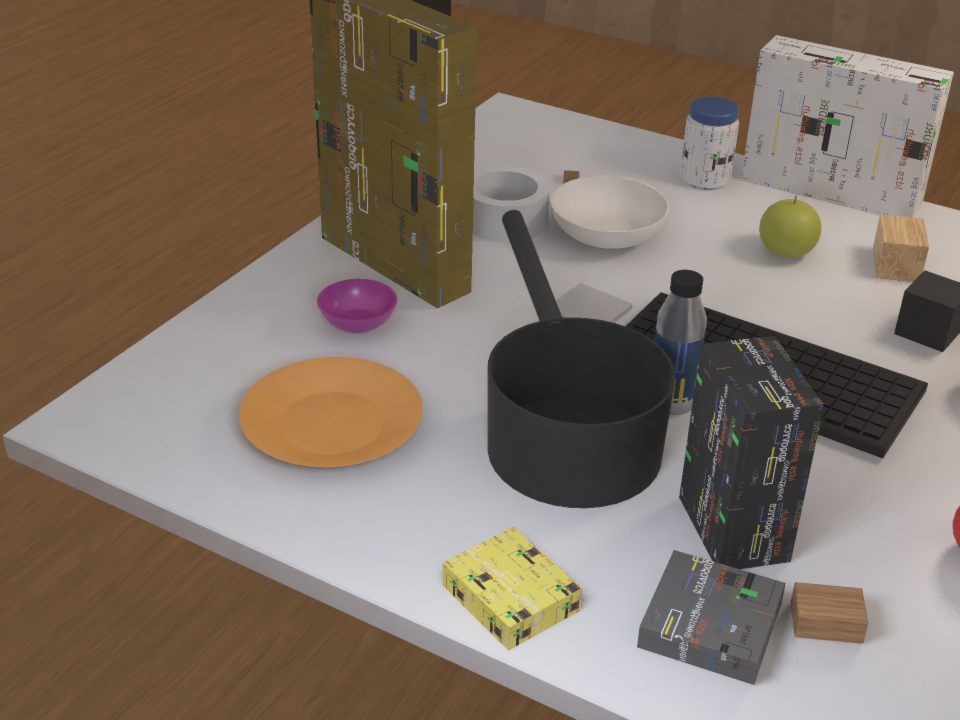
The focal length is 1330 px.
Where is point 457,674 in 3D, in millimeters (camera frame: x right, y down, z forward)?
(-37, 517, 2184)

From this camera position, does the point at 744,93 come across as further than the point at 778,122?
Yes

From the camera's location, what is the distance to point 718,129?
1.647 meters

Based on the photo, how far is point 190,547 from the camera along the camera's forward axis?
2.417m

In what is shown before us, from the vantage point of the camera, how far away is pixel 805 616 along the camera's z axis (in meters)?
1.052

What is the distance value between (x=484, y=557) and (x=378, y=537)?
0.356ft

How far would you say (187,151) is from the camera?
3.735 m

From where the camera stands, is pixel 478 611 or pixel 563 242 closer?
pixel 478 611

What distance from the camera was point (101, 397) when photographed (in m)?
1.309

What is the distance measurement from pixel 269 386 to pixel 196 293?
188.8 centimetres

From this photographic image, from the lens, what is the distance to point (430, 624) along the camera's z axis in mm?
1070

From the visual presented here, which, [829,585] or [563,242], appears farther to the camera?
[563,242]

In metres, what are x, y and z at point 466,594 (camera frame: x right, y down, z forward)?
(-0.011, 0.190, 1.074)

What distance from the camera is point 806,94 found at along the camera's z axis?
162.2 centimetres

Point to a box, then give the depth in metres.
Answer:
(749,451), 1.052 metres

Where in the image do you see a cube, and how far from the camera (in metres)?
[930, 311], 1.394 metres

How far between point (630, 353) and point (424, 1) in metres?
1.603

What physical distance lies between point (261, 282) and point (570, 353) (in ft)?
1.303

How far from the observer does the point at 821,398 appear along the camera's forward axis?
51.39 inches
